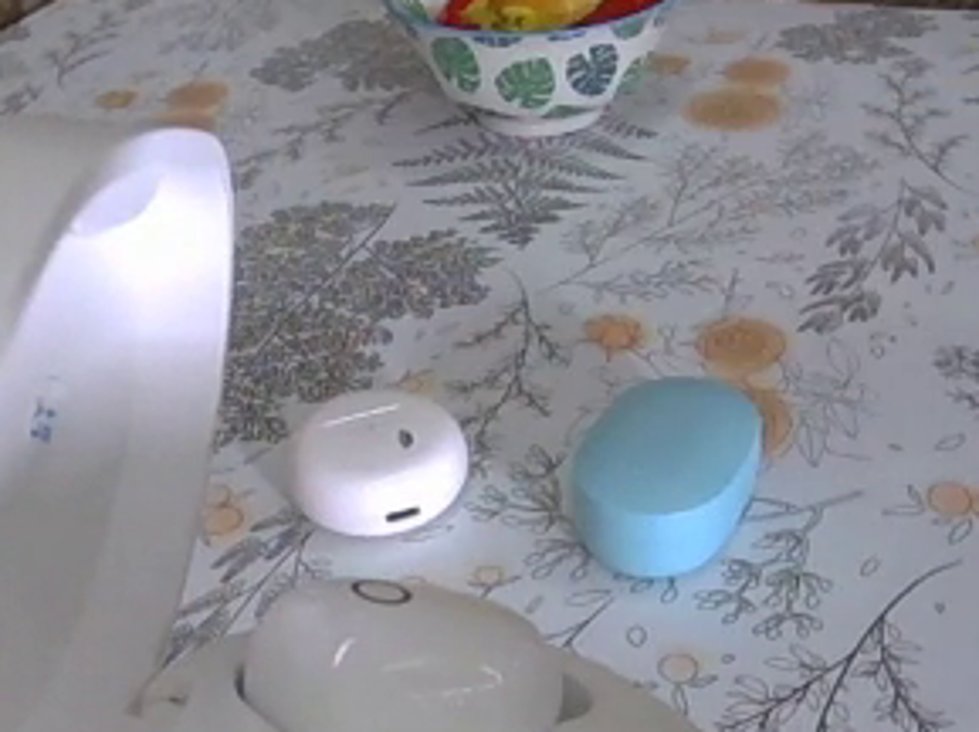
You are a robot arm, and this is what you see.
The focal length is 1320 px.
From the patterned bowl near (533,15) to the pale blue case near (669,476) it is 26.6 cm.
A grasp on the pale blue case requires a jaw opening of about 4.7 cm.
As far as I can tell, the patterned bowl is 51.4 cm from the camera.
